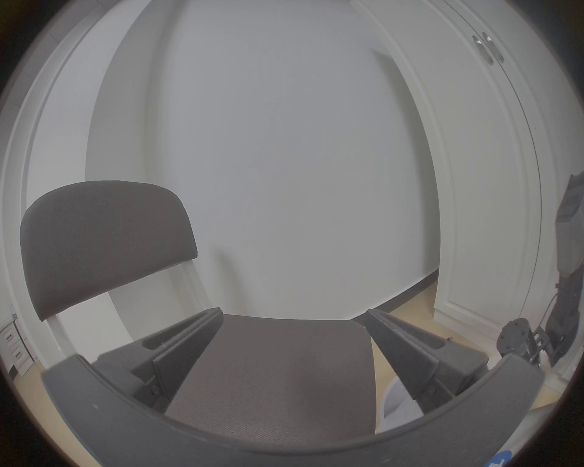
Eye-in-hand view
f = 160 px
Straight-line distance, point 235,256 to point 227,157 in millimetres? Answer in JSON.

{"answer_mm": 354}

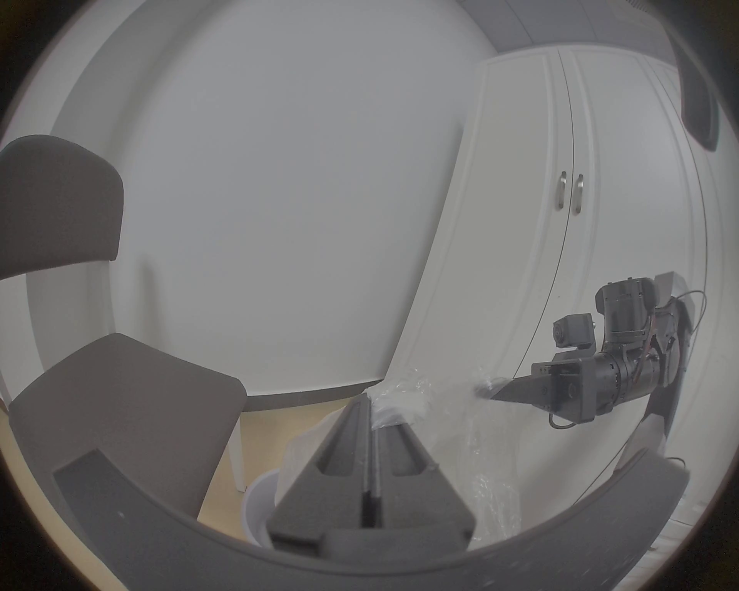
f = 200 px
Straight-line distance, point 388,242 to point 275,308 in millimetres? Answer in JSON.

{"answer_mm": 510}

